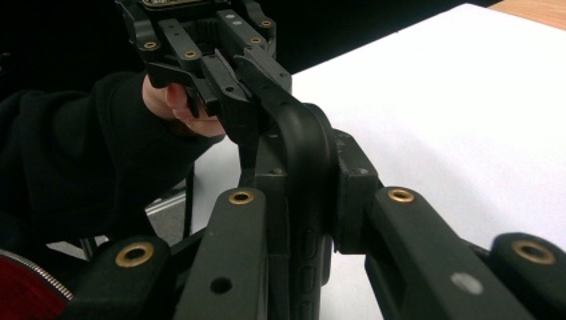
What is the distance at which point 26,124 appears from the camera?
10.07 inches

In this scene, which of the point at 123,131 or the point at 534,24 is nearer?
the point at 123,131

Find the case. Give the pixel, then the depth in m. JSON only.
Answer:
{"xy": [303, 143], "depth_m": 0.076}

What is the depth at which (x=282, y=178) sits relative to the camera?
0.251 ft

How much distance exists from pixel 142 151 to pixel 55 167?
0.091m

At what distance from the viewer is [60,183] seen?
0.879 feet

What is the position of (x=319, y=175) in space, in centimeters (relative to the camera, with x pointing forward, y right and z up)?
(7.8, 1.0, -0.4)

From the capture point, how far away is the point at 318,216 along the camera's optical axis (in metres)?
0.083

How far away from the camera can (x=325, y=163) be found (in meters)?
0.078

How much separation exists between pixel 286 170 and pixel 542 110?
327mm

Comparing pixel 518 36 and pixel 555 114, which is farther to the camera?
pixel 518 36

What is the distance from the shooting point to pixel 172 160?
25.8 cm

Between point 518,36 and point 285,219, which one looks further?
point 518,36

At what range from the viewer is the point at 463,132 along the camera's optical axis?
11.51 inches

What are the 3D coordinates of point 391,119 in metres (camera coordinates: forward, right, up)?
(0.341, 0.129, 0.048)

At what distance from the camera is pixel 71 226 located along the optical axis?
0.953 feet

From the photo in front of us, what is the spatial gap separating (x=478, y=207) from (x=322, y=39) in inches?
35.29

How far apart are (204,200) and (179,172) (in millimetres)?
81
